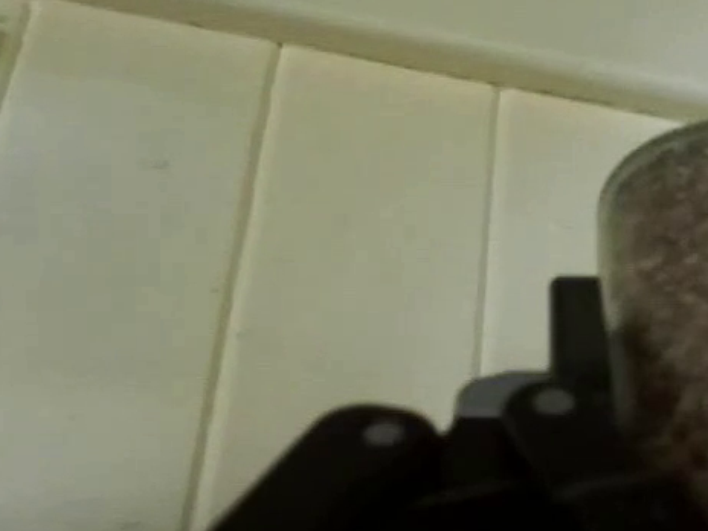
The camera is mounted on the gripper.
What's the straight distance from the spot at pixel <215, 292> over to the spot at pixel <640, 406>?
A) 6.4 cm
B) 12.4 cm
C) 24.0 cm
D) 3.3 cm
C) 24.0 cm

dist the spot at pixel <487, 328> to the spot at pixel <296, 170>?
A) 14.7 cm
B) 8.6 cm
B) 8.6 cm

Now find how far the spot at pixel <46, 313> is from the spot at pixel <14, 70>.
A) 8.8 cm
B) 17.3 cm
A) 8.8 cm

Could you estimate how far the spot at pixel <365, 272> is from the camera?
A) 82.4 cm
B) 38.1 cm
B) 38.1 cm

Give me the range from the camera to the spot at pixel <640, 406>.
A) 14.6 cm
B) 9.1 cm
A) 14.6 cm

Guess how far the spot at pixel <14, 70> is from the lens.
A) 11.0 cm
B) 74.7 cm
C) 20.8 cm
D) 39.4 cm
D) 39.4 cm

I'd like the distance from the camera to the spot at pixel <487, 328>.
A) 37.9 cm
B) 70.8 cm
A) 37.9 cm

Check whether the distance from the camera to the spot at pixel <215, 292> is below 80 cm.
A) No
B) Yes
B) Yes

